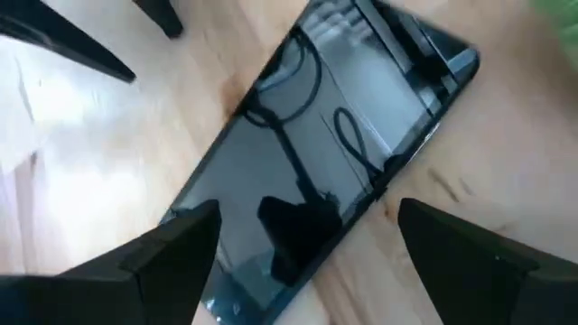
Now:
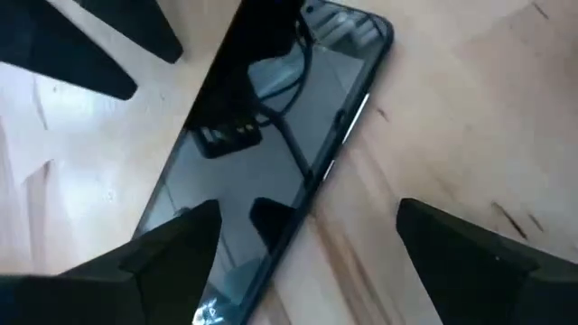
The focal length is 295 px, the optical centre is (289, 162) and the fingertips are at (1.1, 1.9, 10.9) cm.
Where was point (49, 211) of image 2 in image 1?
[36, 208]
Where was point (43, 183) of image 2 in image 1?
[30, 177]
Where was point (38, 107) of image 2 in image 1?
[24, 97]
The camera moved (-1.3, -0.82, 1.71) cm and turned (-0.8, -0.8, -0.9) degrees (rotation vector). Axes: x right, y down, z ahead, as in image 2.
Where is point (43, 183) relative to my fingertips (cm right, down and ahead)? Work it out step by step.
Match in image 1: (30, 177)
Lens distortion: small
With the camera's turn undone = (30, 177) rotated by (0.8, 0.8, 0.9) degrees = (37, 169)
Parallax in y = 169 - 183 = -14 px
Pixels from centre = 169 - 162 = 7 px
Depth = (focal length * move down - pixels from centre * move ahead) / parallax = (295 * (-0.82) - 7 * 1.71) / (-14) = (-241.9 - 11.97) / (-14) = -253.87 / (-14) = 18.1 cm
Right of the camera ~ -15.3 cm
Down from the camera ~ 1.3 cm
From the fingertips = (right, down, depth) - fingertips = (-15.3, 1.3, 18.1) - (1.1, 1.9, 10.9) = (-16.4, -0.6, 7.2) cm
Between the fingers? no
